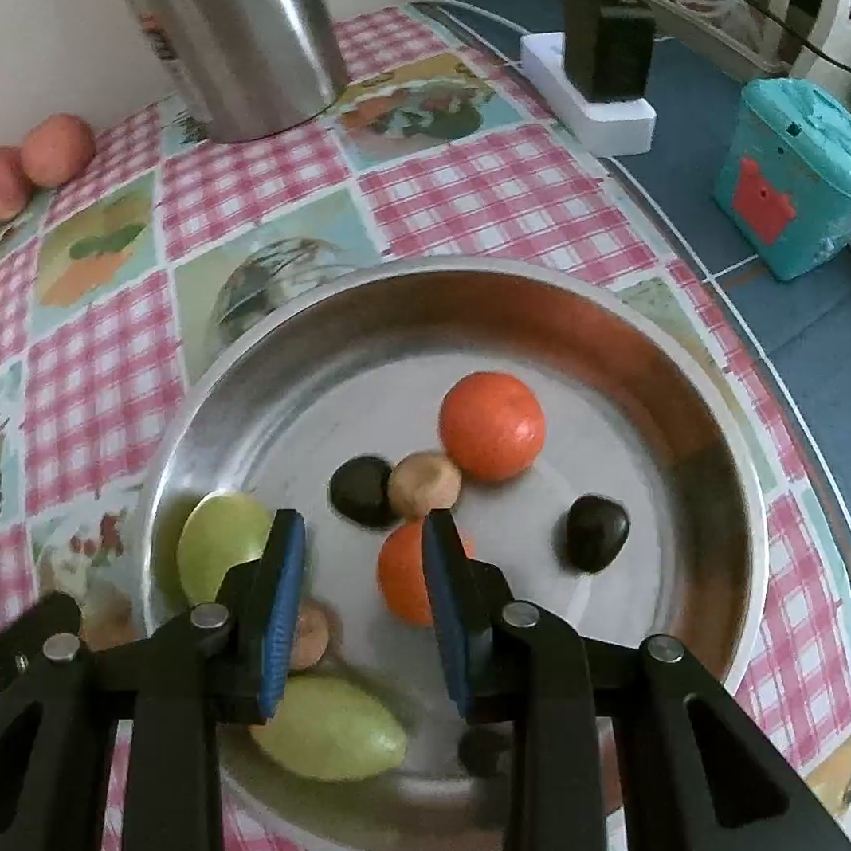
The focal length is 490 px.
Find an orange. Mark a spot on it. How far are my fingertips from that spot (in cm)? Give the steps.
Where the fingertips would meet: pixel (362, 533), depth ≈ 12.9 cm
Orange: pixel (491, 417), depth ≈ 16.1 cm
Ahead = object depth − fingertip depth = 16.1 − 12.9 = 3.2 cm
Right of the fingertips ≈ 4.4 cm
Down from the fingertips ≈ -3.0 cm
Total distance = √(ahead² + right² + down²) = √(3.2² + 4.4² + (-3.0)²) = 6.2 cm
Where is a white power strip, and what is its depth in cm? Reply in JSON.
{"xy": [610, 129], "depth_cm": 22.0}
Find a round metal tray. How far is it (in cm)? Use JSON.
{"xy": [350, 370], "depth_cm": 21.2}
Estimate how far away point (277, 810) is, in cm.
12.3
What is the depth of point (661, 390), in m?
0.159
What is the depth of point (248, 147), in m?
0.307
